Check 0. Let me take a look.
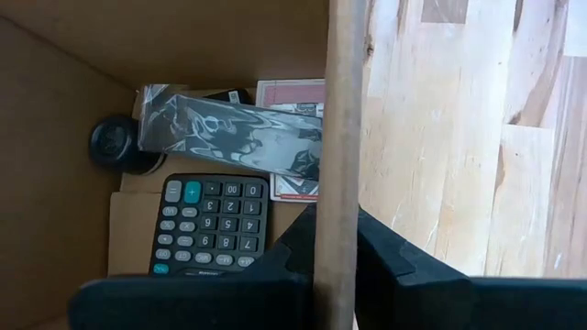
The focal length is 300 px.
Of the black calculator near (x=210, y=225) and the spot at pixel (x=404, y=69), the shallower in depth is the black calculator near (x=210, y=225).
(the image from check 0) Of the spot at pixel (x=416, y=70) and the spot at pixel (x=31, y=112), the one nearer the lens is the spot at pixel (x=31, y=112).
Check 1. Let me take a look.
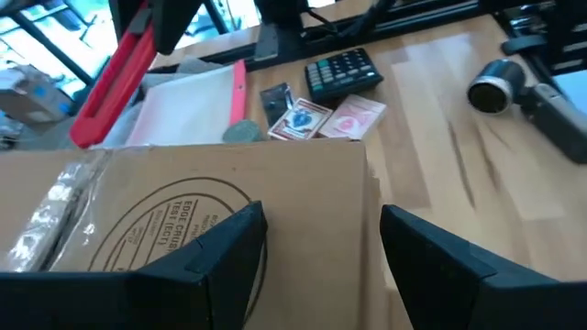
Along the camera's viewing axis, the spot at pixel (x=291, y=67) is 23.7 inches out.
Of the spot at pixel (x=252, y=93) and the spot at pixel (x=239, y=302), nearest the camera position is the spot at pixel (x=239, y=302).
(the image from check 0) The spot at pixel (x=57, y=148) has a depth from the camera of 8.9 inches.
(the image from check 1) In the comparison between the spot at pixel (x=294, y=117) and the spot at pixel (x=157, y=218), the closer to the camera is the spot at pixel (x=157, y=218).
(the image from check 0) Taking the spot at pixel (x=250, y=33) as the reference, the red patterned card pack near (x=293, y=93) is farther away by 2.1 inches.
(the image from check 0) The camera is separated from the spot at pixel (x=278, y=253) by 2.7 inches.
